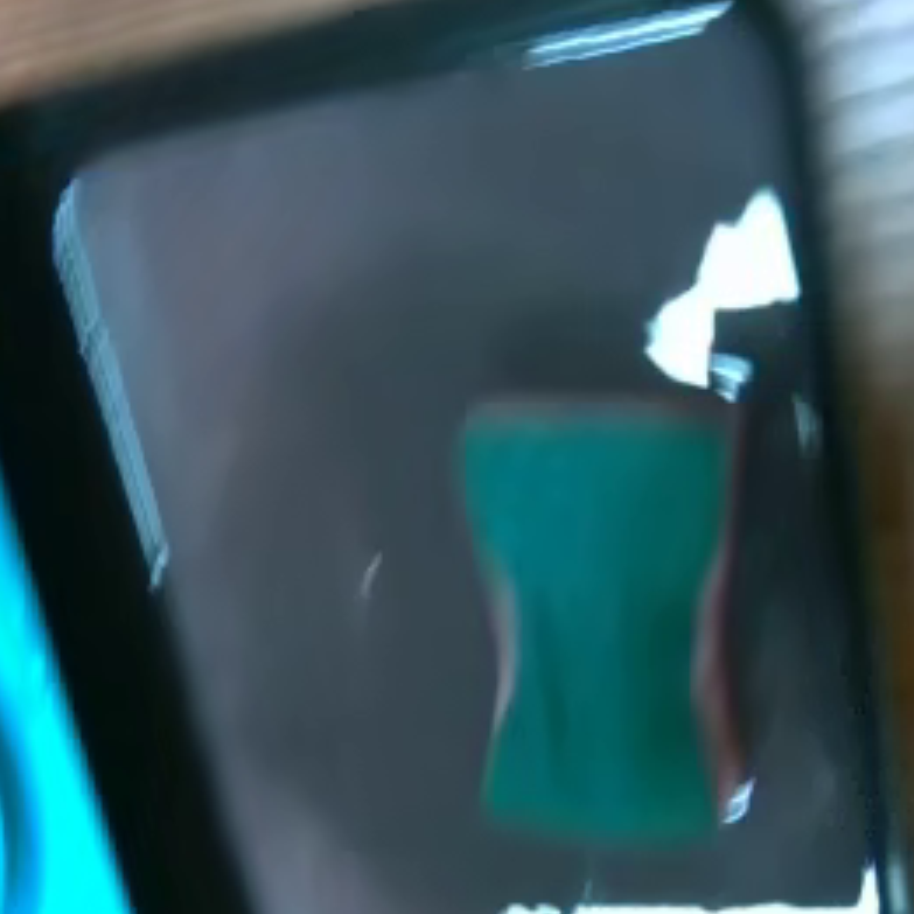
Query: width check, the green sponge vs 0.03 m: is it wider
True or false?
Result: true
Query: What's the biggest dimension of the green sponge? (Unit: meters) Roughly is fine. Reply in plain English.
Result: About 0.10 m.
